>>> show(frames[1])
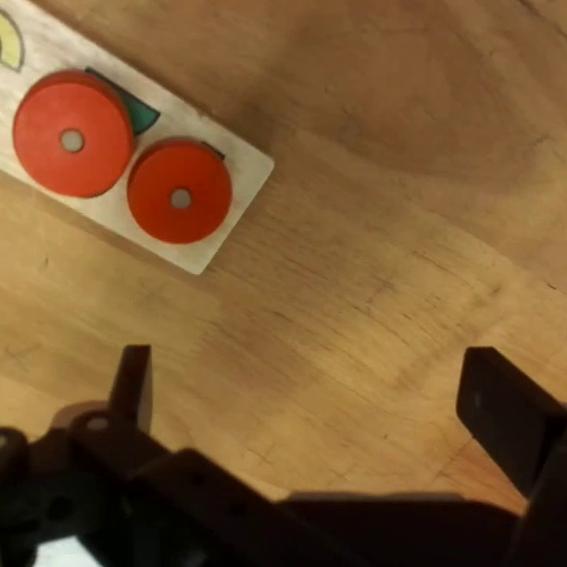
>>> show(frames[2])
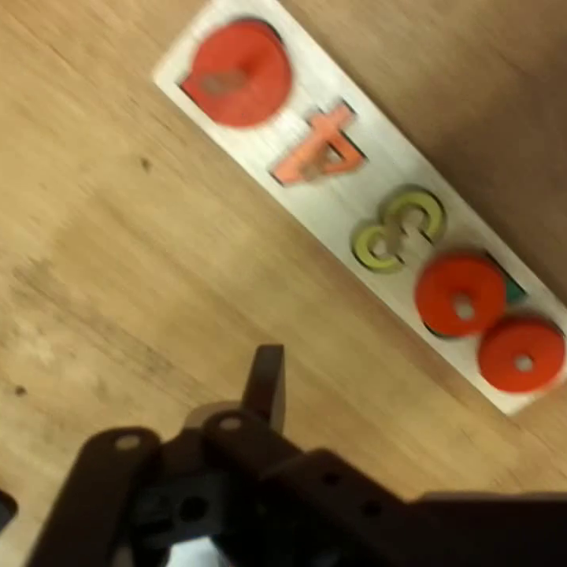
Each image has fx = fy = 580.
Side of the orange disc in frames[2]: right.
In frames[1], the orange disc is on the left.
